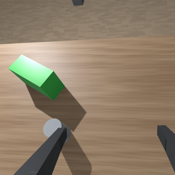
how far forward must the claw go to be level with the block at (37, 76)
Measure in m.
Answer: About 0.129 meters, forward only.
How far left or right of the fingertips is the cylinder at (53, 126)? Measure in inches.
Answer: About 3.0 inches left, I think.
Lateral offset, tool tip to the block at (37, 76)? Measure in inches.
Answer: It comes to 4.4 inches left.
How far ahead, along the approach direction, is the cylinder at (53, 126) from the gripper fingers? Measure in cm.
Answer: Roughly 8.2 centimeters ahead of the tips.
